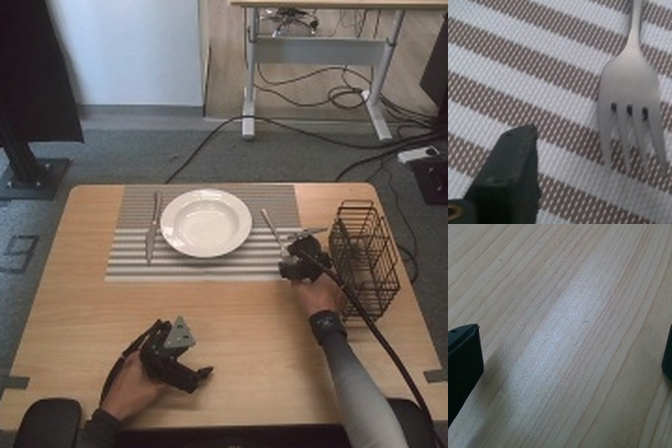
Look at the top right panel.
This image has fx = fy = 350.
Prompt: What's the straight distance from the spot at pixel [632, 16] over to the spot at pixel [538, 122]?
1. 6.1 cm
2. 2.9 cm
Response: 1

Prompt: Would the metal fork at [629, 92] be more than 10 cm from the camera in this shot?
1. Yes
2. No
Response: 1

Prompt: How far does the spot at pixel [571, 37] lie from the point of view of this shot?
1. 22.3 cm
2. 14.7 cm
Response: 2

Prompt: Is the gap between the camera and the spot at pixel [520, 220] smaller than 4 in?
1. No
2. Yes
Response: 2

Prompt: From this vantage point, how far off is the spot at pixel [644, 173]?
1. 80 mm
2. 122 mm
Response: 2

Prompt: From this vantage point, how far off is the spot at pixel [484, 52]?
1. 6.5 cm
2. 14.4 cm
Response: 2

